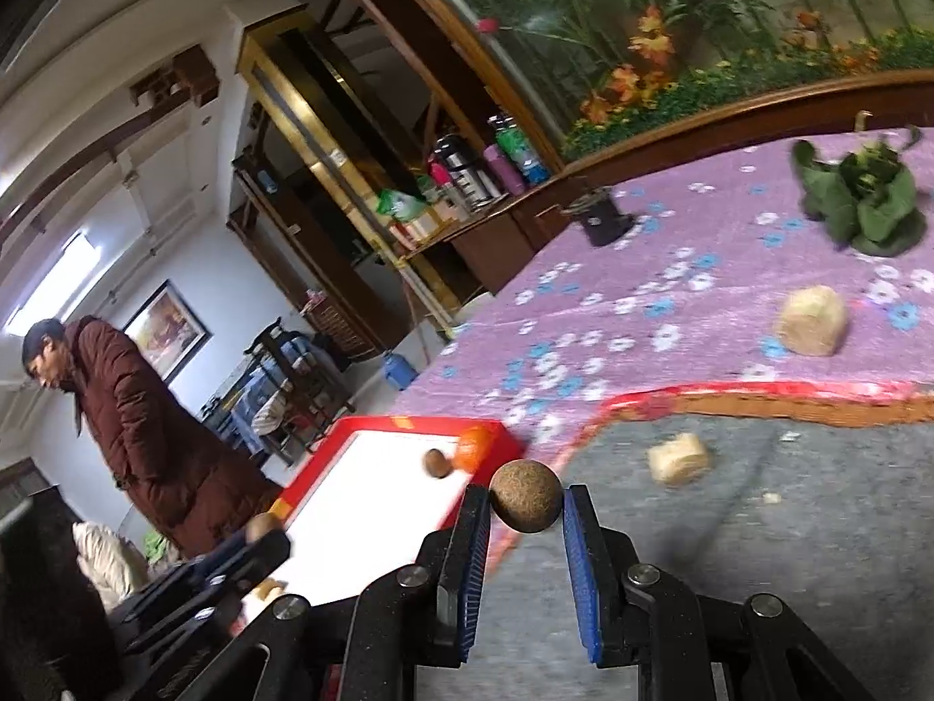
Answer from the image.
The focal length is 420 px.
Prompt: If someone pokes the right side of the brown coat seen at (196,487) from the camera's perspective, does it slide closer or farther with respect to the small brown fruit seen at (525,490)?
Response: farther

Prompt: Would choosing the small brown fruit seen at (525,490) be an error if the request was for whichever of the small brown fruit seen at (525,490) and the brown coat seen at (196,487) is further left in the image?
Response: yes

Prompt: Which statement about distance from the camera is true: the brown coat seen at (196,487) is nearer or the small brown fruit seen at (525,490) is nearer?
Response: the small brown fruit is nearer

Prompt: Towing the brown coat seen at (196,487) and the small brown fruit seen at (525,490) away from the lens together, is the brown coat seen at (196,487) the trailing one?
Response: no

